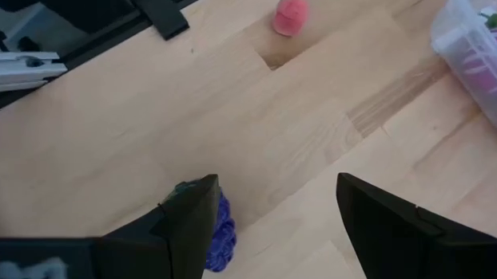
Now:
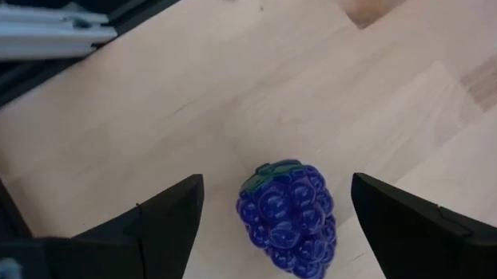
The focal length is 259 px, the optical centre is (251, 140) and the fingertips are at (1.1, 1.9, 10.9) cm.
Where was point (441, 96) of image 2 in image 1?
[332, 126]
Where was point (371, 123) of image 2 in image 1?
[276, 147]
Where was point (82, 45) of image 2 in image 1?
[33, 80]
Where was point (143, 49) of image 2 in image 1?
[90, 82]
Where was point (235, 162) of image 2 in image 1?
[162, 179]
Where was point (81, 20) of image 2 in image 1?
[34, 58]
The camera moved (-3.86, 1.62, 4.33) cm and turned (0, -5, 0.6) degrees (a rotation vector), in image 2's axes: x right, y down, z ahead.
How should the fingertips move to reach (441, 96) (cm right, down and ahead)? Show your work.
Same point in image 1: (332, 126)
Lens distortion: small
Corrected for the turn = (332, 126) rotated by (0, 5, -0.6) degrees = (357, 125)
Shift in x = 357 - 441 = -84 px
Pixels from centre = 357 - 251 = 106 px
Depth = (focal length * move right - pixels from centre * move ahead) / shift = (259 * (-3.86) - 106 * 4.33) / (-84) = (-999.74 - 458.98) / (-84) = -1458.72 / (-84) = 17.4 cm
Right of the camera = (x - centre x) * depth / focal length = (441 - 251) * 17.4 / 259 = 12.8 cm
Down from the camera = (y - centre y) * depth / focal length = (96 - 140) * 17.4 / 259 = -3.0 cm
From the fingertips = (right, down, depth) - fingertips = (12.8, -3.0, 17.4) - (1.1, 1.9, 10.9) = (11.7, -4.9, 6.5) cm
Between the fingers? no
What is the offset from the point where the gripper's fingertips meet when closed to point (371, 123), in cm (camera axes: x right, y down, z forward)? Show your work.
Same point in image 1: (276, 147)
Lens distortion: small
Corrected for the turn = (276, 147) rotated by (0, 5, -0.6) degrees = (299, 147)
Shift in x = 299 - 371 = -72 px
Pixels from centre = 299 - 251 = 48 px
Depth = (focal length * move right - pixels from centre * move ahead) / shift = (259 * (-3.86) - 48 * 4.33) / (-72) = (-999.74 - 207.84) / (-72) = -1207.58 / (-72) = 16.8 cm
Right of the camera = (x - centre x) * depth / focal length = (371 - 251) * 16.8 / 259 = 7.8 cm
Down from the camera = (y - centre y) * depth / focal length = (123 - 140) * 16.8 / 259 = -1.1 cm
From the fingertips = (right, down, depth) - fingertips = (7.8, -1.1, 16.8) - (1.1, 1.9, 10.9) = (6.7, -3.0, 5.9) cm
Between the fingers? no
